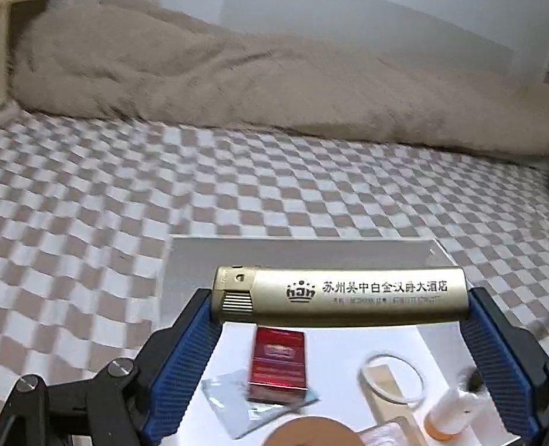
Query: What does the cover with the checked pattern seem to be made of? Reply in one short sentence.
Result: It seems to be made of fabric.
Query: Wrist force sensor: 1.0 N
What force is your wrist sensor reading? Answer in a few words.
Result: 1.0 N
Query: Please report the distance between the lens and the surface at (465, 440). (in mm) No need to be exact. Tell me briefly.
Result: The camera is separated from the surface at (465, 440) by 290mm.
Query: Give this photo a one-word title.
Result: Gripped
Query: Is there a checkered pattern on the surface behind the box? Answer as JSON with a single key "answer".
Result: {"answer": "yes"}
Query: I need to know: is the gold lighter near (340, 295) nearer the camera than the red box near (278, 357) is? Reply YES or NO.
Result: YES.
